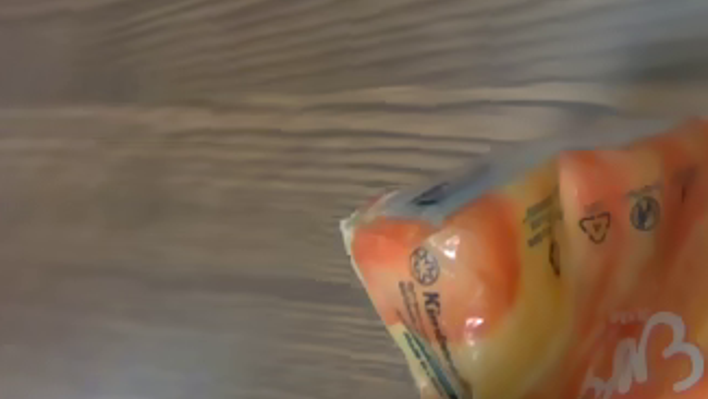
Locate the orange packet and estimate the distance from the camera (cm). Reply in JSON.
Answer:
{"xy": [600, 304], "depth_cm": 9.3}

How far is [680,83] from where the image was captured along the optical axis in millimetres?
197

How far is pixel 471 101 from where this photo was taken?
0.769 ft

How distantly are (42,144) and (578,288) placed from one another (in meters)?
0.31

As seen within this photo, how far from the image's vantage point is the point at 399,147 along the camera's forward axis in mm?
252

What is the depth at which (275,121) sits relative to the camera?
0.912ft

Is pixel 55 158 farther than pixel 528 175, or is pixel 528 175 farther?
pixel 55 158

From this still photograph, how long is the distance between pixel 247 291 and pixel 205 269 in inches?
0.86

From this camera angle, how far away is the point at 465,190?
85mm

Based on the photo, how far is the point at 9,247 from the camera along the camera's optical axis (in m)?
0.38

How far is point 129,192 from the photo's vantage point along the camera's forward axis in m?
0.33

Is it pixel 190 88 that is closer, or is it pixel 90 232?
pixel 190 88

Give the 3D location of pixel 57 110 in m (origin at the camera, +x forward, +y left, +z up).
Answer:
(0.338, 0.126, 0.039)

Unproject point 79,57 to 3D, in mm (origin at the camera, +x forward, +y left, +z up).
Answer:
(325, 113, 60)

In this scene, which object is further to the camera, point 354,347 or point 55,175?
point 55,175

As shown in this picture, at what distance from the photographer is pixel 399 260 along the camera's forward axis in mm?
84

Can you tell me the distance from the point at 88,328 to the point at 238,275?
9.7cm

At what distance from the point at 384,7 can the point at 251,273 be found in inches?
4.77
